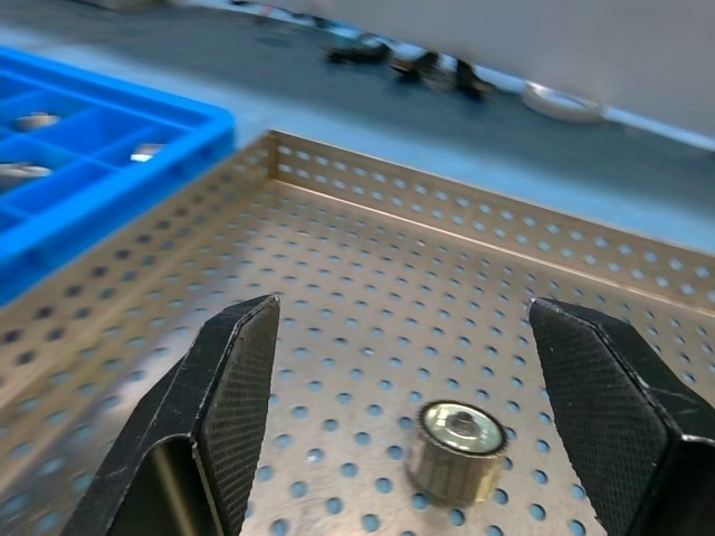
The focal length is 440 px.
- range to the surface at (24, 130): 12.1 inches
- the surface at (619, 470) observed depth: 2.7 inches
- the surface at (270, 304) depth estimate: 3.9 inches
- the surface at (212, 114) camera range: 11.1 inches
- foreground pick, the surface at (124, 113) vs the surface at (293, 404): The surface at (293, 404)
